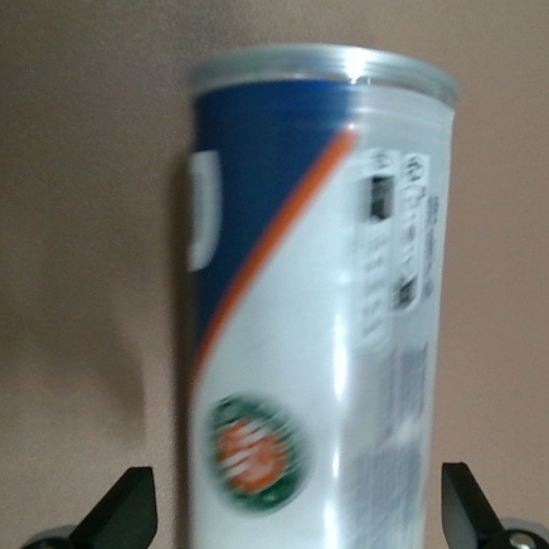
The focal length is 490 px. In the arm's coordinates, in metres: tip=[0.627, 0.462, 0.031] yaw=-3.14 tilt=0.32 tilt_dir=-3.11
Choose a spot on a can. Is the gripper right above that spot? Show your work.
Can: pixel (324, 140)
Spot straight below the gripper: (299, 476)
Offset right in the image: about -0.003 m
Offset up in the image: about 0.102 m
Image right, in the arm's axes = (cos(yaw), sin(yaw)) = (cos(-3.14), sin(-3.14)) = (-1.000, -0.002)
Image up, in the arm's axes = (-sin(yaw), cos(yaw)) = (0.002, -1.000)
Move = offset right * image right + offset up * image up = -0.003 * (-1.000, -0.002) + 0.102 * (0.002, -1.000) = (0.003, -0.102) m
New position = tip + move = (0.627, 0.462) + (0.003, -0.102) = (0.630, 0.360) m
Distance to move = sqrt(0.003^2 + (-0.102)^2) = 0.102 m
Lined up (within 0.02 m)? 0.102 >= 0.02, so no
